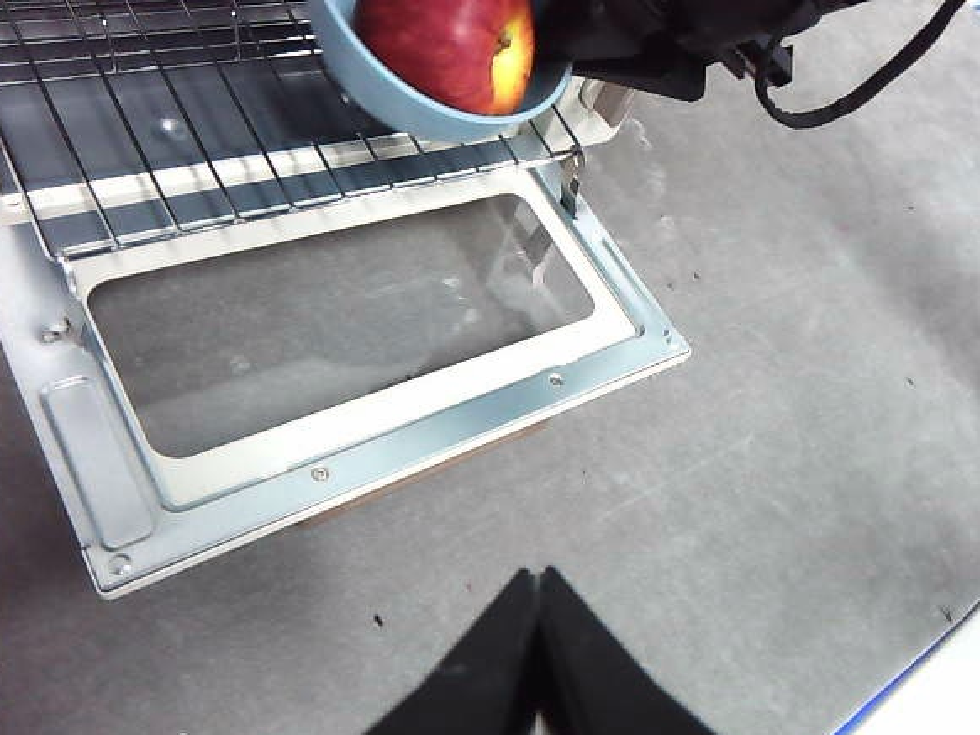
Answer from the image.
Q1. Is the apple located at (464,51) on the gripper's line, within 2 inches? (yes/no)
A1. No.

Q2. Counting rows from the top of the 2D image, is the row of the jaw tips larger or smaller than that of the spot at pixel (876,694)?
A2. Smaller.

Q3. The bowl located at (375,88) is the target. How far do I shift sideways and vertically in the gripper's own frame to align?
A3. Left 2.5 inches / up 3.2 inches.

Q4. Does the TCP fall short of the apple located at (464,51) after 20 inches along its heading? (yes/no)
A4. No.

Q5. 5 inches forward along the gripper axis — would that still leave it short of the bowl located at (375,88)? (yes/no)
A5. Yes.

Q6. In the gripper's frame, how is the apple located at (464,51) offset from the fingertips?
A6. Left 1.2 inches / up 3.8 inches / forward 9.0 inches.

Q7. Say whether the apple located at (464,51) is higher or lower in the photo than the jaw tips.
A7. Higher.

